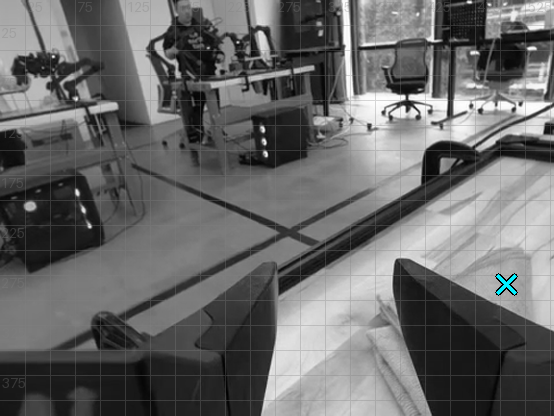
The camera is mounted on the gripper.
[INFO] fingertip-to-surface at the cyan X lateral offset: 16.4 cm right
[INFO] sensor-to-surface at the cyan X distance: 31.3 cm
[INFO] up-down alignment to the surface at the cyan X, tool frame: 11.0 cm down
